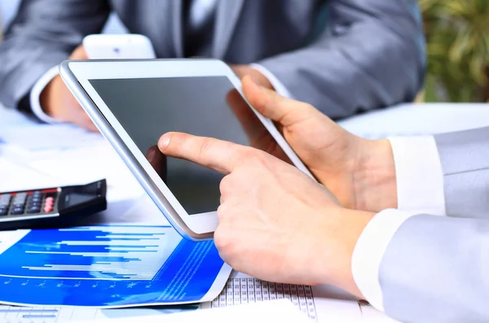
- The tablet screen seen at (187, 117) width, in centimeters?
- 10.6 centimeters
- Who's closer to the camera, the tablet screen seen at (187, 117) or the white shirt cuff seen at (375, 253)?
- The white shirt cuff
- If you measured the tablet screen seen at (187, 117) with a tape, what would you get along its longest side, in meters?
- 0.193 meters
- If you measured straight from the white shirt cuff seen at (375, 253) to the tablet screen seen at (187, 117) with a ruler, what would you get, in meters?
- 0.233 meters
